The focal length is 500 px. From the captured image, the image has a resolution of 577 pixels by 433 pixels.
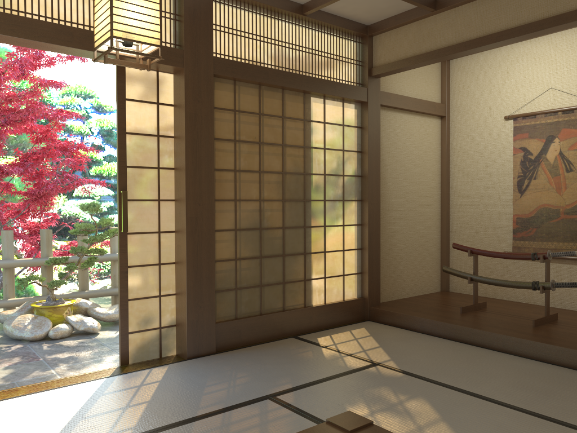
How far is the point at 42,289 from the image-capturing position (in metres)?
5.80

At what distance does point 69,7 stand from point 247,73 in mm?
1398

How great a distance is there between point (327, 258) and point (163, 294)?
5.50 feet

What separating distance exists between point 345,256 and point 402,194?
3.56 feet

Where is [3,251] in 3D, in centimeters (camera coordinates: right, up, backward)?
(-316, -39, -553)

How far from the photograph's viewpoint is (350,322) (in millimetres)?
5023

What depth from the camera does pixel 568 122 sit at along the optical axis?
4.91 metres

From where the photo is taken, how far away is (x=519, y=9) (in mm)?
3916

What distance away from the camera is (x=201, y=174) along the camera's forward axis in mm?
3897

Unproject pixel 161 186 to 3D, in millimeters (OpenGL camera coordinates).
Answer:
(-994, 231, -3908)

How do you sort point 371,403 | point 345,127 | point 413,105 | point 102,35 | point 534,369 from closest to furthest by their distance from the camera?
point 102,35 → point 371,403 → point 534,369 → point 345,127 → point 413,105

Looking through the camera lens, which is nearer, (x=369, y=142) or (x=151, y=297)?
(x=151, y=297)

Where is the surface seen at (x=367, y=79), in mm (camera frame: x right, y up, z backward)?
(797, 1386, -5070)

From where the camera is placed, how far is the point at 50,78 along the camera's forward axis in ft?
29.9

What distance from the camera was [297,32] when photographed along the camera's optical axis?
181 inches

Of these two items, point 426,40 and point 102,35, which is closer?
point 102,35

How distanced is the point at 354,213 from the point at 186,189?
6.39 ft

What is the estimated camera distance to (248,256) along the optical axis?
14.1ft

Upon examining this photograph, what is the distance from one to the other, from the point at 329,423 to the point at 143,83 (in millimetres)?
2899

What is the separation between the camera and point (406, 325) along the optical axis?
15.6 feet

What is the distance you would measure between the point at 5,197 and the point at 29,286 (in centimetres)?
165

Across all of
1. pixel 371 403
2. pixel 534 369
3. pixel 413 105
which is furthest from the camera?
pixel 413 105

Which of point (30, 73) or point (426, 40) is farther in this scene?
point (30, 73)
